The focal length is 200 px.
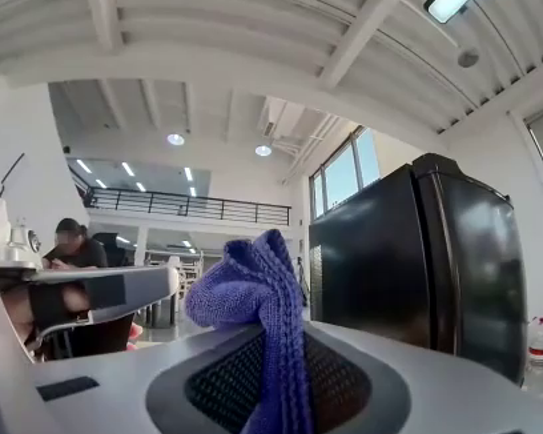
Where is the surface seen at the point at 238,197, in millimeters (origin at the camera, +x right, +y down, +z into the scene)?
(-1168, -691, 7158)

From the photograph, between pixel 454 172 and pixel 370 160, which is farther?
pixel 370 160

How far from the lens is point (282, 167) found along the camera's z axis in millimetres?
7735

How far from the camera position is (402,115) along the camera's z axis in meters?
1.98

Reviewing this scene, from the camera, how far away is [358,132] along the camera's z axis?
4.69 metres

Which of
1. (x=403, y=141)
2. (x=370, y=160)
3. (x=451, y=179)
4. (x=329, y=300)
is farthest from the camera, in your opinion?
(x=370, y=160)

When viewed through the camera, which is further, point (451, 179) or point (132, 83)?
point (132, 83)

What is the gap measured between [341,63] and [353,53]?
0.12 m

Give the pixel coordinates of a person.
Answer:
(71, 240)

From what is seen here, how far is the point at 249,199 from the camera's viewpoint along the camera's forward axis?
726.4cm

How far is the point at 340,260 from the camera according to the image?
0.40 m

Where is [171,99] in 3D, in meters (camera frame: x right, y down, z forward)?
(-3.044, -3.540, 5.280)

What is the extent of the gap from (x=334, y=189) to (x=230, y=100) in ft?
13.50

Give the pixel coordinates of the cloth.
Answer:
(265, 373)

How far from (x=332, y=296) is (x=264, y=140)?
722.6 cm

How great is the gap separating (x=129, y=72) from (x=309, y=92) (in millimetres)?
1598

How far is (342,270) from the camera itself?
1.262 ft

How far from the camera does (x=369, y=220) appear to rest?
32.5 cm

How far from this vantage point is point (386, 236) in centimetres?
28.1

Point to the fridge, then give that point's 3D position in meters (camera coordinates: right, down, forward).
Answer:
(437, 266), at (0.196, 0.059, 0.191)
